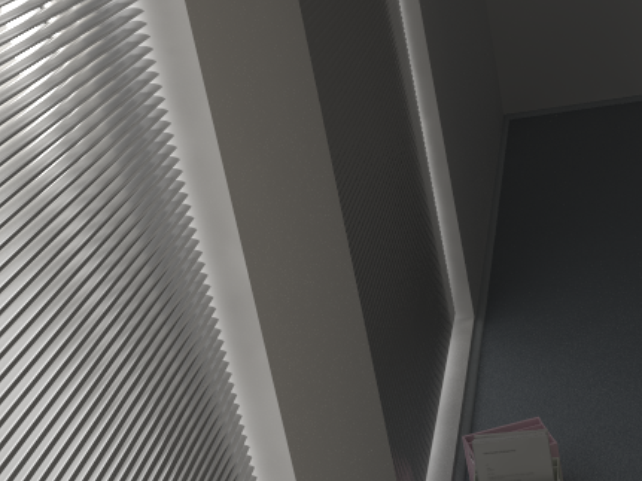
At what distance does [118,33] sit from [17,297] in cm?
58

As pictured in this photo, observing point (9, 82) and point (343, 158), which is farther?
point (343, 158)

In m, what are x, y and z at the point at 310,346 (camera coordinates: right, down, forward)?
(-0.02, 0.20, 2.54)

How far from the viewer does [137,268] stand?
6.17ft

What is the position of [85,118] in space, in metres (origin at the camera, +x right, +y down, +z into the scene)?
(-0.31, -0.16, 1.75)

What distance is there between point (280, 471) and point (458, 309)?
2.95 m

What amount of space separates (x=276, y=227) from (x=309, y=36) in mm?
925

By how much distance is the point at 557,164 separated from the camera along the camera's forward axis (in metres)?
7.00

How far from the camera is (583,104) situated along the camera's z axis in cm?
793

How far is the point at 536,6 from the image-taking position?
7.79 m

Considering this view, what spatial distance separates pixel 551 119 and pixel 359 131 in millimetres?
4367

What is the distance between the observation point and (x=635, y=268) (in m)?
5.45

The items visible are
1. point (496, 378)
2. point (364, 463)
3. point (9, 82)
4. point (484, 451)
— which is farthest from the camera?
point (496, 378)

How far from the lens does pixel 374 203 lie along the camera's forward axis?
3772 millimetres

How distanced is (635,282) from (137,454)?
3.85 meters

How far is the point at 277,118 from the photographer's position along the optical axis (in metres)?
2.52

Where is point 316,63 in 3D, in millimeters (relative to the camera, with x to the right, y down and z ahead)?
(-10, -437, 3252)

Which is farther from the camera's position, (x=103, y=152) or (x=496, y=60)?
(x=496, y=60)

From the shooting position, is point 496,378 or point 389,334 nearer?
point 389,334

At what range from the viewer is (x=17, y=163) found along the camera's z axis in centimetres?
156

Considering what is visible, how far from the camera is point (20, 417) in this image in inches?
58.2

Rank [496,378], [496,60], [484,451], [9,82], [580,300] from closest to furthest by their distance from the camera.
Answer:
[9,82], [484,451], [496,378], [580,300], [496,60]

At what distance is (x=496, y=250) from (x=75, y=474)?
4.52m
